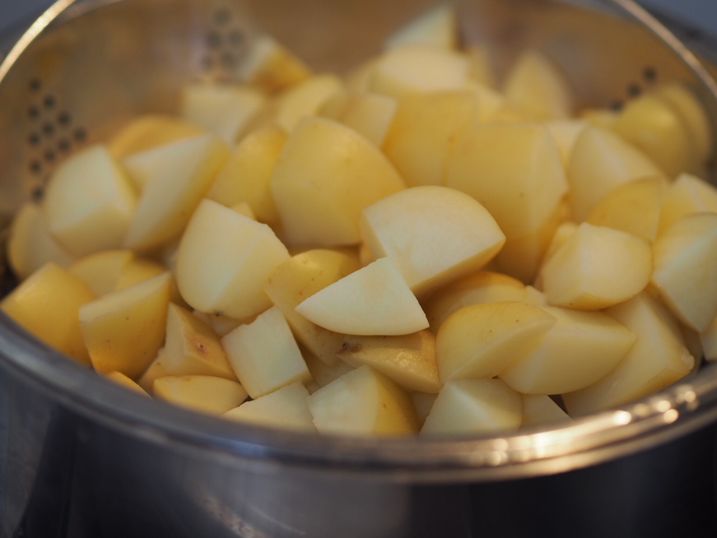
1. what depth is the pale white potato piece at (432, 235) at
29.1 cm
2. Along the viewing direction, how far away is the yellow potato piece at (329, 183)?
30.8 cm
3. I'd like to know the width of the yellow potato piece at (329, 183).
3.7 cm
